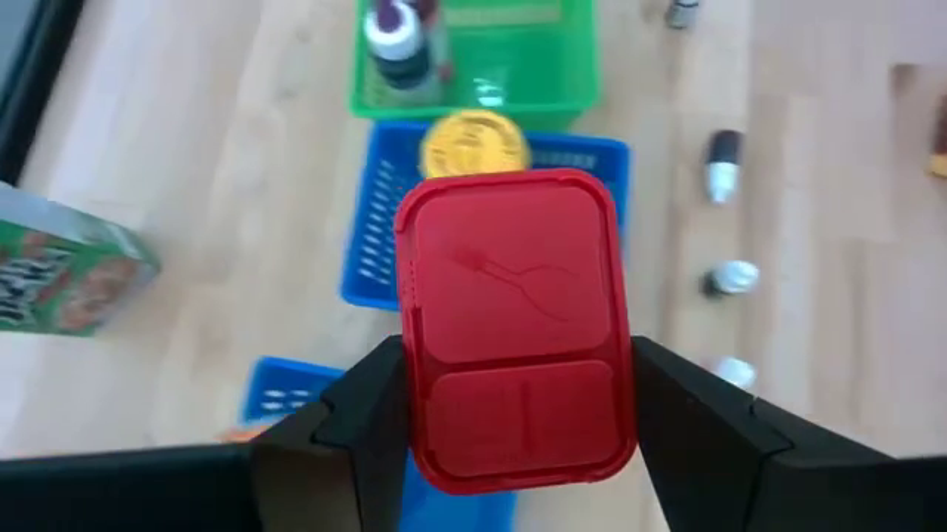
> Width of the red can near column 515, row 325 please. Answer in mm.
45 mm.
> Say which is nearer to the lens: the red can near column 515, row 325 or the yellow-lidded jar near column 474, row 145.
The red can.
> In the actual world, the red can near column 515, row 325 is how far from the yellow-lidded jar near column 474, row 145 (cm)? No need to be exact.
15 cm.
